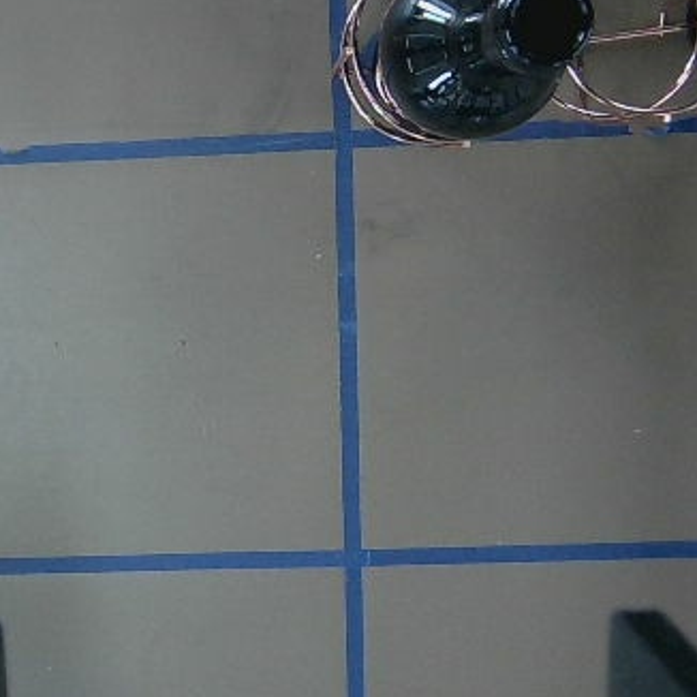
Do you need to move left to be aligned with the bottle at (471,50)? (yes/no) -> No
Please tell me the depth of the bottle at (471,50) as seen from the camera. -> Approx. 35.7cm
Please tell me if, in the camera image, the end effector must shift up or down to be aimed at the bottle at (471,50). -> Up
